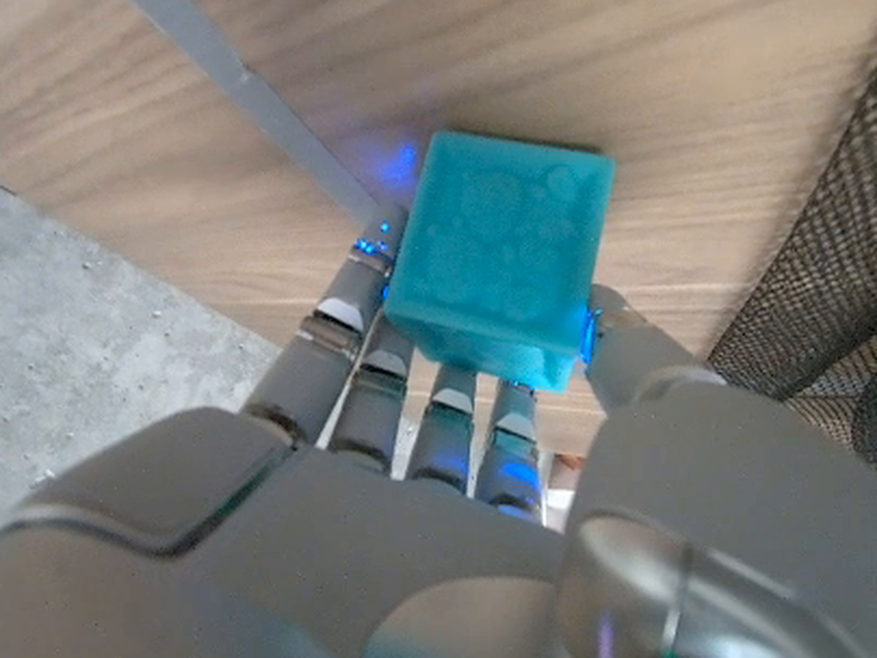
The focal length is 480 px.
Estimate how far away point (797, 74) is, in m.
0.109
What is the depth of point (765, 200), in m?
0.144
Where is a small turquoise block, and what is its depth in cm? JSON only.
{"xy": [507, 217], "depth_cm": 12.4}
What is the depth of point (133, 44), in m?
0.151
